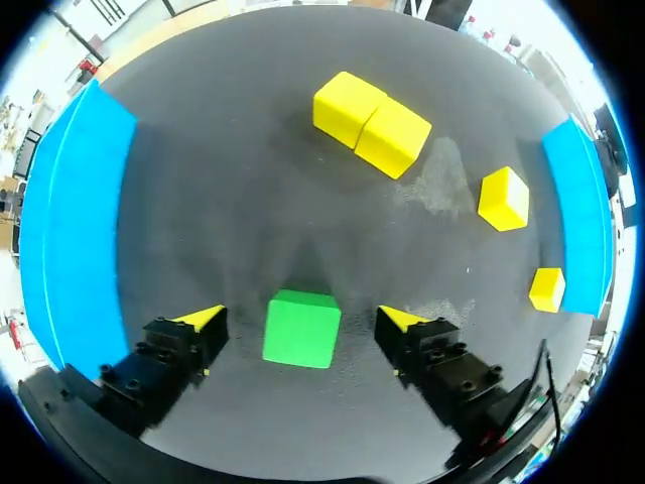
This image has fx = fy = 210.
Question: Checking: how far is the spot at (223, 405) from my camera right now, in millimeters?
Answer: 102 millimeters

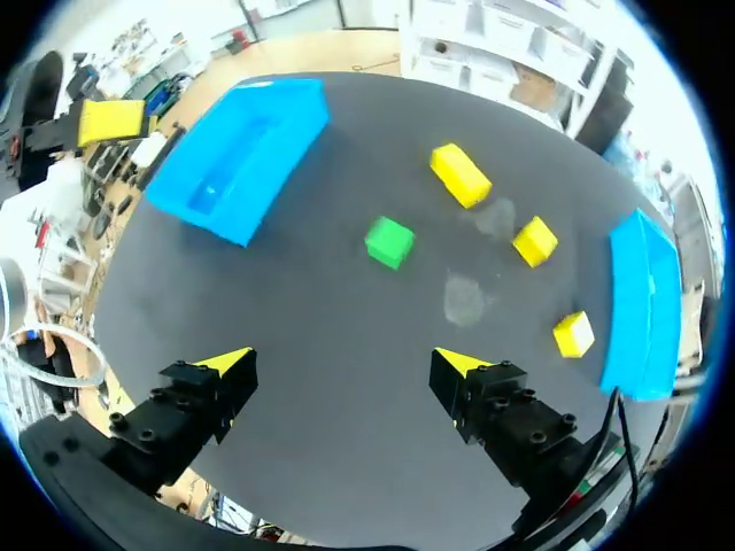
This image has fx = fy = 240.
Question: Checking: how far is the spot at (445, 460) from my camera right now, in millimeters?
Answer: 157 millimeters

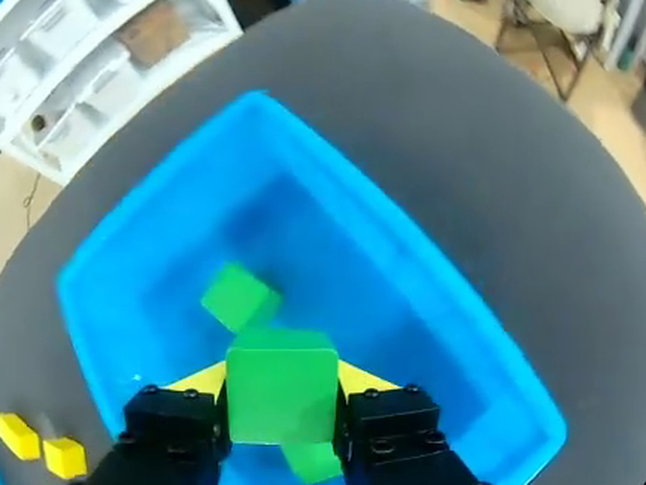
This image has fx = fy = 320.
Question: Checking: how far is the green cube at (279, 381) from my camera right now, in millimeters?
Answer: 84 millimeters

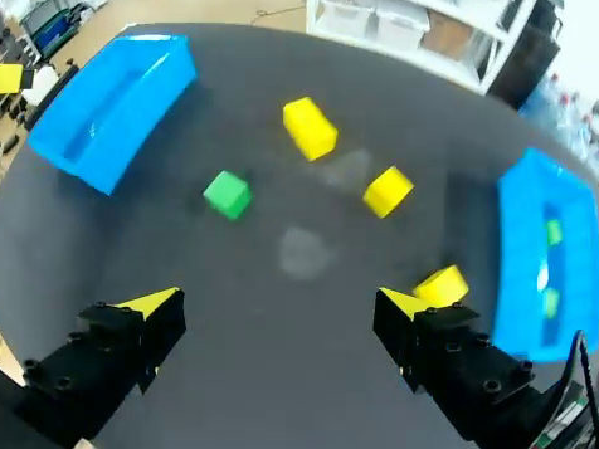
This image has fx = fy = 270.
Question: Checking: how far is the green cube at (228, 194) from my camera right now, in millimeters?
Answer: 232 millimeters

